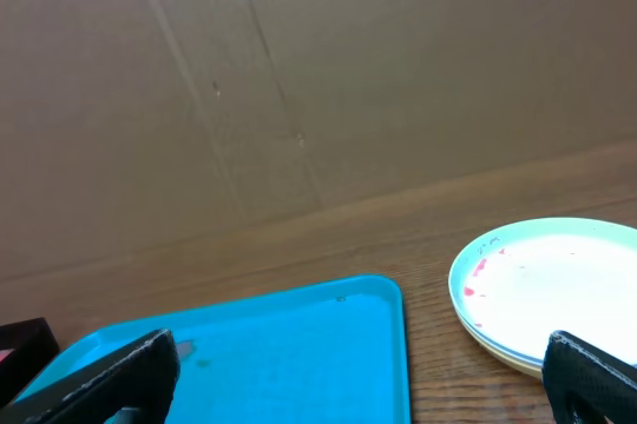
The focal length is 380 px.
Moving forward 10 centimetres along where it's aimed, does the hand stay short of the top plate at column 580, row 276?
Yes.
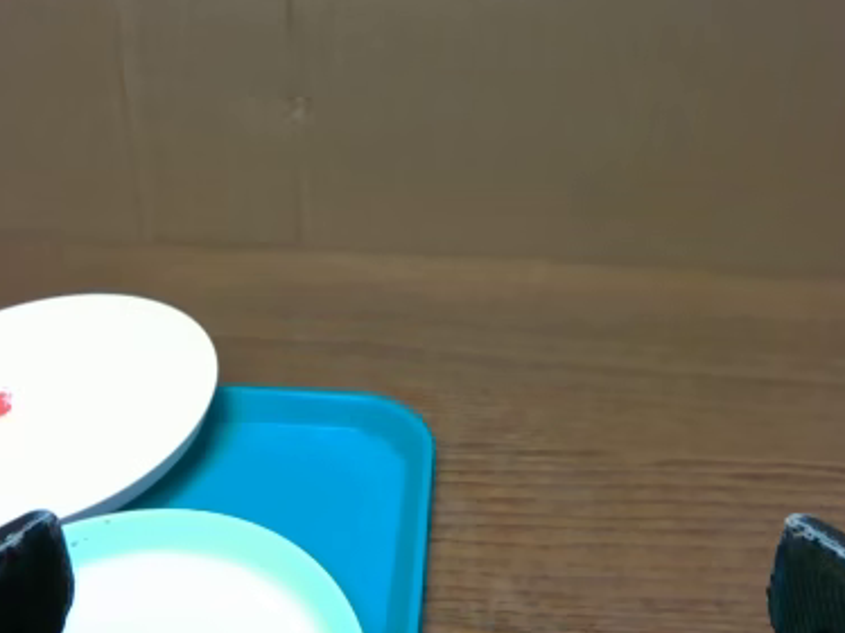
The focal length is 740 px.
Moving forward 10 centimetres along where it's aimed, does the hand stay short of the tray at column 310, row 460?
Yes.
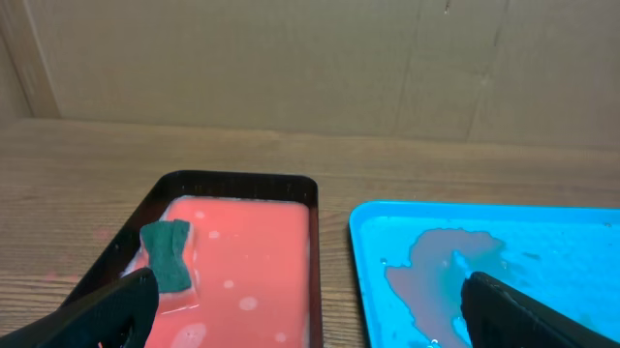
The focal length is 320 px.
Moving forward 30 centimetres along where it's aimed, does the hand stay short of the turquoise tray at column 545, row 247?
No.
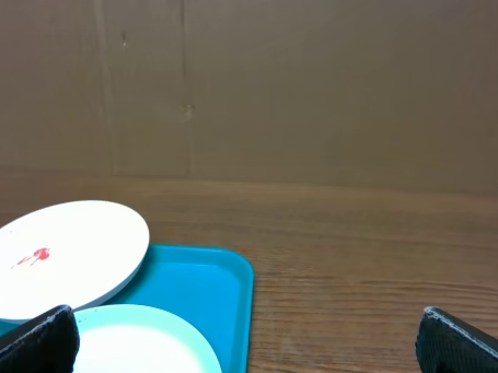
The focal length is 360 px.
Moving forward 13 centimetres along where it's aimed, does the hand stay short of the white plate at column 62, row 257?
Yes.
